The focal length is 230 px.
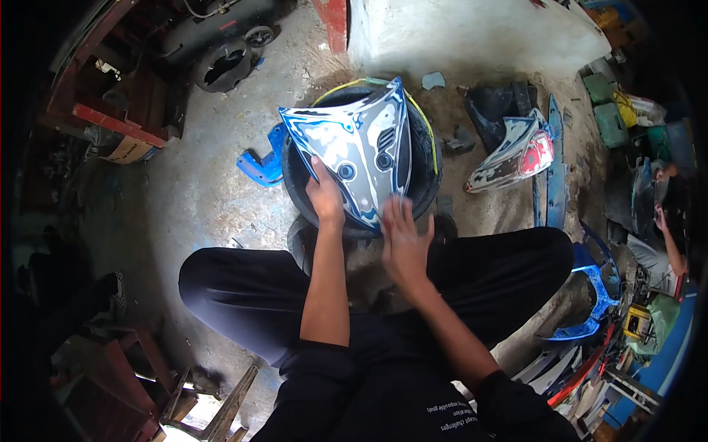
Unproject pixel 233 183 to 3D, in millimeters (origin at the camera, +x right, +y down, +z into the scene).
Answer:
(-430, -154, 691)

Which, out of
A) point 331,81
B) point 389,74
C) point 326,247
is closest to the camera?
point 326,247

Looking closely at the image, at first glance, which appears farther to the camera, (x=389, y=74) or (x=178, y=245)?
(x=178, y=245)

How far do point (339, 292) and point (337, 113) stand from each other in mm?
318

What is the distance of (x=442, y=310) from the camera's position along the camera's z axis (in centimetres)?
33.9

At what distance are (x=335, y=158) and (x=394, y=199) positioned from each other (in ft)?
0.443

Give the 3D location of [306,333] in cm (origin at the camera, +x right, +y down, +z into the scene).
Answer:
(-8.3, 16.9, 32.9)

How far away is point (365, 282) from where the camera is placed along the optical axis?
2.352 feet

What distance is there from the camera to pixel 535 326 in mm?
740

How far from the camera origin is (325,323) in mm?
330

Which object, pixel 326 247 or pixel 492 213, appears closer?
pixel 326 247

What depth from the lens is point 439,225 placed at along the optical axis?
0.727 metres

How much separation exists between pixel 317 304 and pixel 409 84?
28.84 inches

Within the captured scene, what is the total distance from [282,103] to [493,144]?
0.760 metres

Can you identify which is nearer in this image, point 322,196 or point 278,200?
point 322,196

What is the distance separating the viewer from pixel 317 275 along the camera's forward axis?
14.28 inches

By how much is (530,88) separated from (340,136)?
79.7 cm

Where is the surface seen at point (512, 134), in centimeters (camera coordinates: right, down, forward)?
(48.2, -29.5, 54.6)

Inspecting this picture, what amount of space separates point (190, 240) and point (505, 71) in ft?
4.645

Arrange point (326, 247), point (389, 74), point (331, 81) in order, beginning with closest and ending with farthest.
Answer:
point (326, 247), point (389, 74), point (331, 81)

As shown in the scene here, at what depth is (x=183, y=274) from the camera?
269mm

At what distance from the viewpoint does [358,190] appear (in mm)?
418

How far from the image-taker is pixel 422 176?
49.1 centimetres
